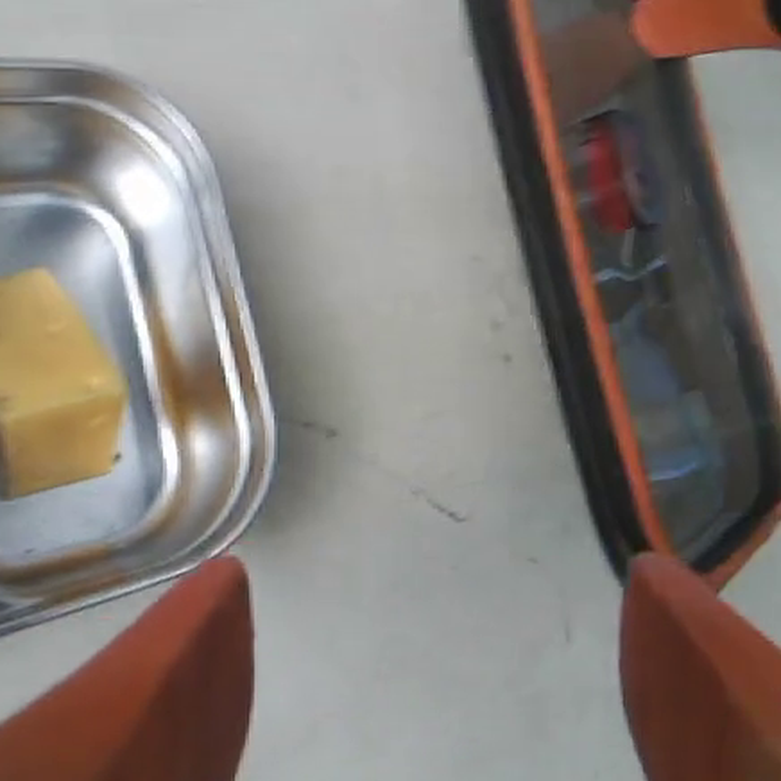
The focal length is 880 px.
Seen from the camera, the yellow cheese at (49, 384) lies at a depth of 258 mm.
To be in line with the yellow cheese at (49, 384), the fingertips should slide 111 mm to the left.
